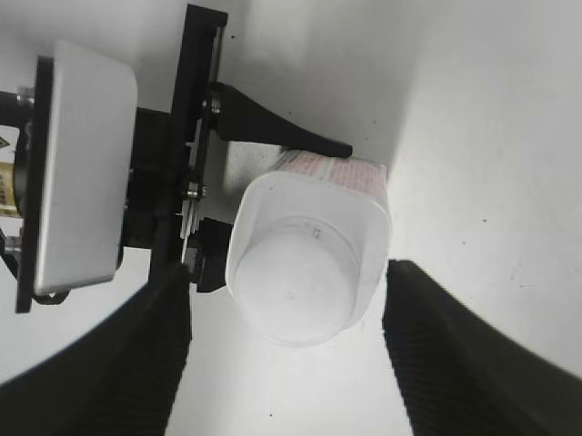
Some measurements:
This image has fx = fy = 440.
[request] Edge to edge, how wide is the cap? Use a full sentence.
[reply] The span of the cap from edge to edge is 3.7 cm.
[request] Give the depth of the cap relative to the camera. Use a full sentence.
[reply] In camera coordinates, the cap has a depth of 13.5 cm.
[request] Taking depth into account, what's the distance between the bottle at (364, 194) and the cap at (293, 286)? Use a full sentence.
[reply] The distance separating the bottle and the cap is roughly 4.4 cm.
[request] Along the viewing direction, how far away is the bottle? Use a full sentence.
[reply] Along the camera's viewing axis, the bottle is 15.8 cm out.
